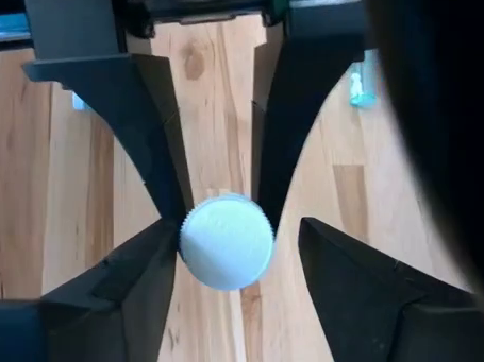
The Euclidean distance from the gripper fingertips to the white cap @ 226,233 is 0.7 in.
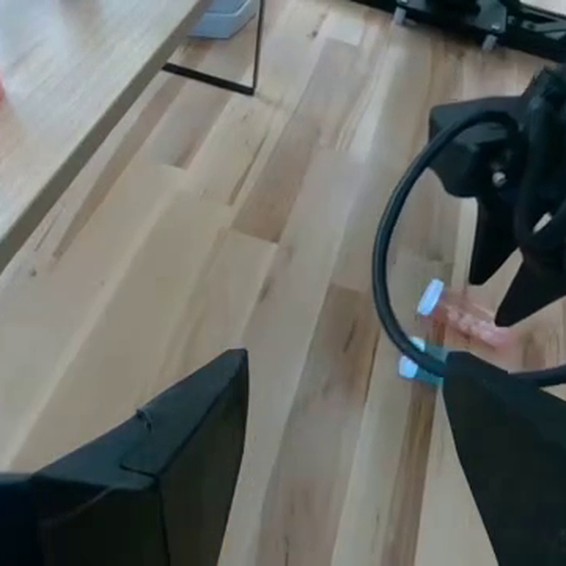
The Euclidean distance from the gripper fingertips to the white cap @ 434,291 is 10.3 in.
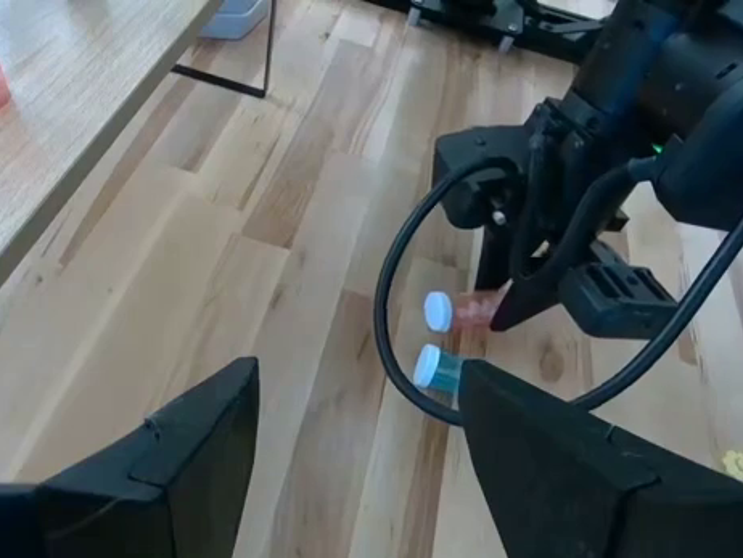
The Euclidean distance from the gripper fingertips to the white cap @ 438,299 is 9.7 in.
